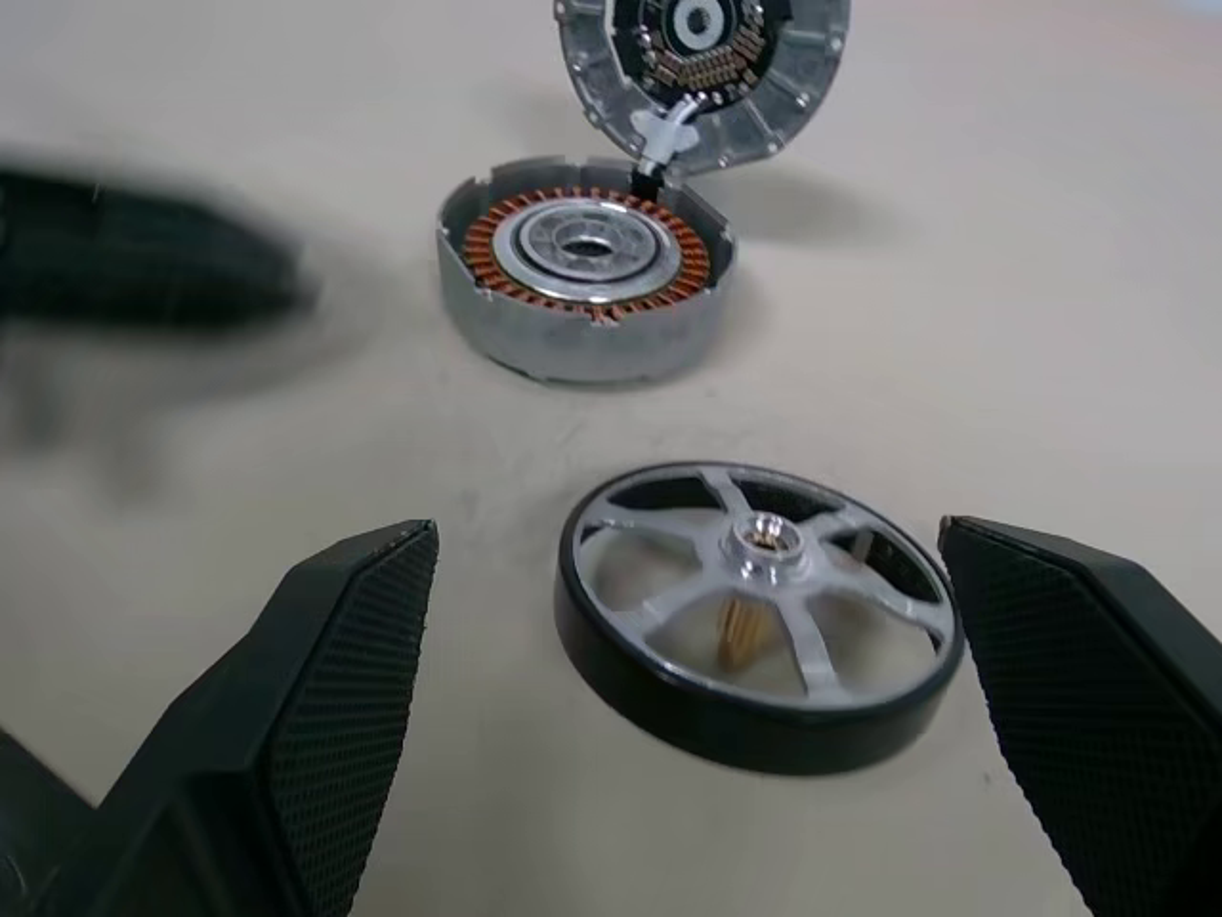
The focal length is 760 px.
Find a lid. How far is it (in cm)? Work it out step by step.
Position in the image: (711, 85)
Opposite edges: (575, 87), (827, 87)
Apparent size = 827 - 575 = 252 px
Physical size ≈ 8.2 cm
Distance from the camera = focal length · physical size / apparent size = 760 · 8.2 / 252 = 24.7 cm
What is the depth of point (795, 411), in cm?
22.7
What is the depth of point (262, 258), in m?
0.210
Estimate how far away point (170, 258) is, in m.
0.194
